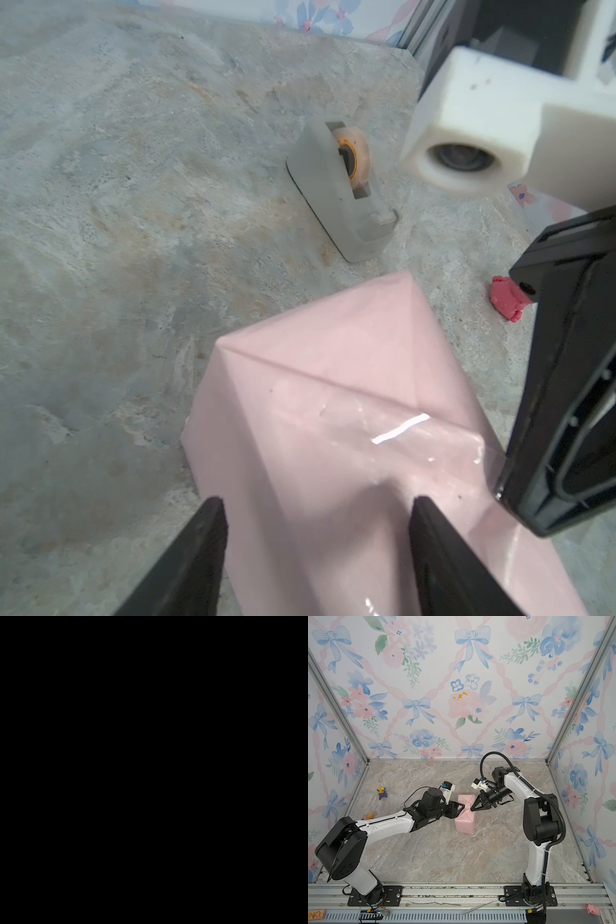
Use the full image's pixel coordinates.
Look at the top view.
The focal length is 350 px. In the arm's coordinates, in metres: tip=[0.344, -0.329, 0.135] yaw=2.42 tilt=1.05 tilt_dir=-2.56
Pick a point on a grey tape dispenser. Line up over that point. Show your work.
Grey tape dispenser: pixel (337, 196)
Where the gripper would land: (323, 508)
Offset right in the picture ≈ 0.053 m
Offset up in the picture ≈ 0.223 m
Picture right, in the arm's axes = (cos(yaw), sin(yaw)) = (cos(2.42), sin(2.42)) = (-0.751, 0.661)
Picture up, in the arm's axes = (-sin(yaw), cos(yaw)) = (-0.661, -0.751)
Move = offset right × picture right + offset up × picture up = 0.053 × (-0.751, 0.661) + 0.223 × (-0.661, -0.751) = (-0.187, -0.132) m
Goal = tip + move = (0.344, -0.329) + (-0.187, -0.132) = (0.157, -0.461) m
Length of the move = √((-0.187)² + (-0.132)²) = 0.229 m
Lined up already (within 0.02 m)? 0.229 ≥ 0.02, so no
